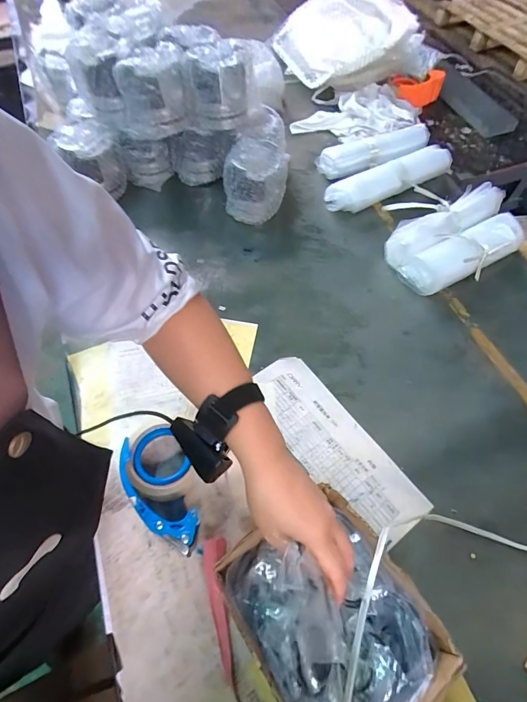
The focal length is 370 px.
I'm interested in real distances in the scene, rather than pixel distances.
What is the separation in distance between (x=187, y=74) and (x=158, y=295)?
54.5 cm

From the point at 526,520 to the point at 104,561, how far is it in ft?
1.739

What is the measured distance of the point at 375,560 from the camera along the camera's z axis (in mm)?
380

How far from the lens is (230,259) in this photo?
2.340 ft

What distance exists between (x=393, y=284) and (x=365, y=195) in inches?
8.35

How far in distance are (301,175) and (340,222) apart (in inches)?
6.78

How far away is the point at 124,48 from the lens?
0.663 metres

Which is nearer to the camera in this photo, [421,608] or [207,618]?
[421,608]

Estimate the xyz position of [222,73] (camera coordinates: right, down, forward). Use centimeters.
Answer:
(-7.2, -48.6, 66.2)

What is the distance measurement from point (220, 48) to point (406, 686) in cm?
95.7

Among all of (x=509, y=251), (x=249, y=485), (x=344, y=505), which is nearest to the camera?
(x=249, y=485)

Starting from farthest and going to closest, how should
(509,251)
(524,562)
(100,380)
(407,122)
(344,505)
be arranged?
(407,122), (509,251), (100,380), (524,562), (344,505)

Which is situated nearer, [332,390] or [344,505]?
[344,505]

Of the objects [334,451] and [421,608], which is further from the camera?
[334,451]

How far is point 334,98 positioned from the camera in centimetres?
97.1

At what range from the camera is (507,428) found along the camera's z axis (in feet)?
1.778

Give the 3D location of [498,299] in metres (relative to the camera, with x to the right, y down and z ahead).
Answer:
(0.418, -0.091, 0.670)

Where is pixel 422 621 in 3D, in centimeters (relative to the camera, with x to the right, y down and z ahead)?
(15.4, 26.2, 35.9)

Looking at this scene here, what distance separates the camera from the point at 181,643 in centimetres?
40.7

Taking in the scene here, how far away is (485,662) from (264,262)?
640 millimetres

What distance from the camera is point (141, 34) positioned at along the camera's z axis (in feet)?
2.384

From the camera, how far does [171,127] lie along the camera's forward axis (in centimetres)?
70.0

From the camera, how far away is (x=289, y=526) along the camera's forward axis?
0.325 metres
